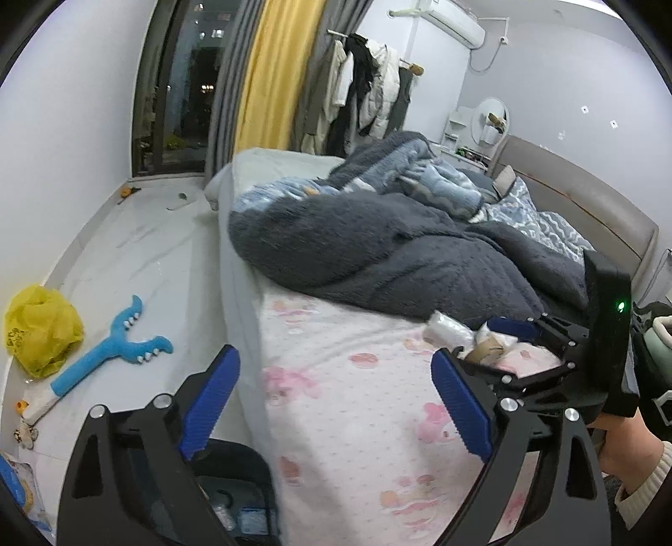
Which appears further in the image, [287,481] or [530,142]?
[530,142]

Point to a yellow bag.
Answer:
(42, 328)

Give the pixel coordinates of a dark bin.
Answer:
[248,492]

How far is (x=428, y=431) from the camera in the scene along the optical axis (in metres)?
0.195

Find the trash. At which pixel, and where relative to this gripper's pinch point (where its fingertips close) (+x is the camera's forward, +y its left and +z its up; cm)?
(466, 340), offset (15.5, -16.5, -4.3)

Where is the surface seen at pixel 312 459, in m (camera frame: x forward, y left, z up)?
(0.177, 0.018, -0.151)

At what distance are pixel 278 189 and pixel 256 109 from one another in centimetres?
153.2

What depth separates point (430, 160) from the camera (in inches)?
27.41

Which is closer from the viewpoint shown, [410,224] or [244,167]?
[410,224]

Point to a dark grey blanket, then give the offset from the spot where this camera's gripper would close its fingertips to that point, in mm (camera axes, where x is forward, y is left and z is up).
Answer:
(378, 261), offset (186, -54, 57)

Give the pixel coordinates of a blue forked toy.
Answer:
(113,348)

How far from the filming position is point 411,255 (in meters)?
0.333

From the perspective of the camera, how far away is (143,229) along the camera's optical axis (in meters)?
1.121

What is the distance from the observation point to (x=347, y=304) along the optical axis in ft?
1.080

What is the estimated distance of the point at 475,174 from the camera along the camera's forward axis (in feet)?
4.707

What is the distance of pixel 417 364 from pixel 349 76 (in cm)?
180.9

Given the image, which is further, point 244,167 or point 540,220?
point 540,220

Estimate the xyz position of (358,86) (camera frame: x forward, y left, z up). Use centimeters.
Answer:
(143.4, -17.0, 133.7)

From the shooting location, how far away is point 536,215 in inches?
47.12

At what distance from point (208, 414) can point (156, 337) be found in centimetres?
75.6

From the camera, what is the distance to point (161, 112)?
4.580ft

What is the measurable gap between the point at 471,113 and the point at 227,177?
7.971 feet
